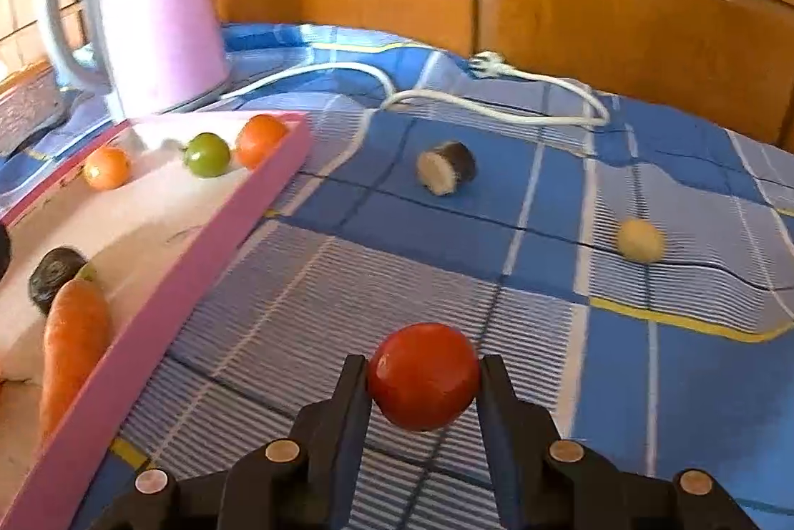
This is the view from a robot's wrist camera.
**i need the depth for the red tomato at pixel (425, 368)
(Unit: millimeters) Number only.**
105

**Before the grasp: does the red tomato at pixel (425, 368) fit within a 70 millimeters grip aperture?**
yes

